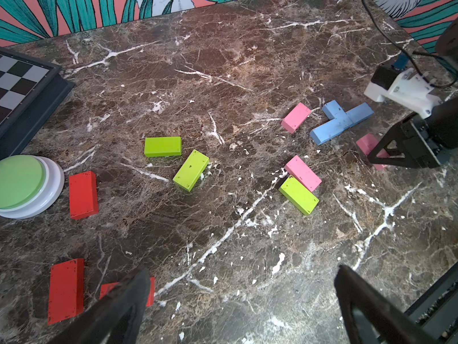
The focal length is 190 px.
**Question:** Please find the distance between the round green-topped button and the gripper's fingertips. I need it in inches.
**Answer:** 13.6 inches

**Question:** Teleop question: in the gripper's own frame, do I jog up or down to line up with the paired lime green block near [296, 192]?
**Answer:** down

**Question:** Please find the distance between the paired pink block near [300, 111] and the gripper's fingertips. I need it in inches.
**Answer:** 13.6 inches

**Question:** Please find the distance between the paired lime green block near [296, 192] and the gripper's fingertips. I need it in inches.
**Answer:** 9.4 inches

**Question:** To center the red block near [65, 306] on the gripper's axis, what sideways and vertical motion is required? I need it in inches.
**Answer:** left: 8.3 inches, then down: 6.1 inches

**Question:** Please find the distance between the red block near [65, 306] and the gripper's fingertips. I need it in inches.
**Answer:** 10.6 inches

